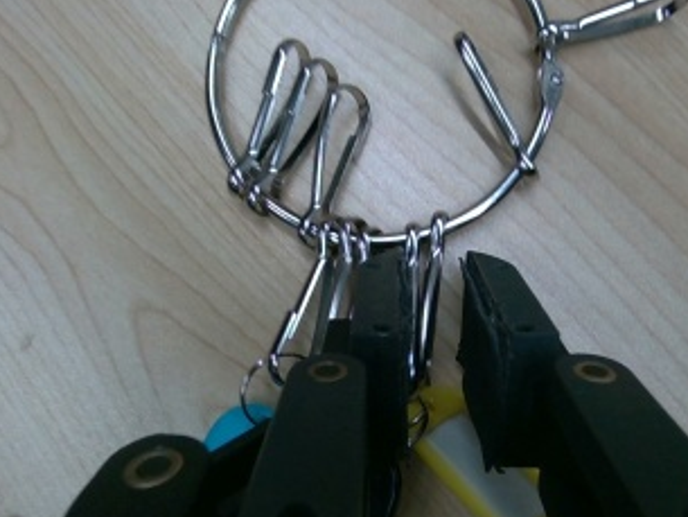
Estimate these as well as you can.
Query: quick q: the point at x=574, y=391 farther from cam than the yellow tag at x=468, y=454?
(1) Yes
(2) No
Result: 2
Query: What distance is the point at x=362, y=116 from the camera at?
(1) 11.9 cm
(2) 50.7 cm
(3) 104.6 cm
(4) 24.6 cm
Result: 1
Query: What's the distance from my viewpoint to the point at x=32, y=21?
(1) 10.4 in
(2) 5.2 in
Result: 2
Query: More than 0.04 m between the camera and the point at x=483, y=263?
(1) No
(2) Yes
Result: 2
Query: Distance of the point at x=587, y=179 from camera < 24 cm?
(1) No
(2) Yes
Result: 2
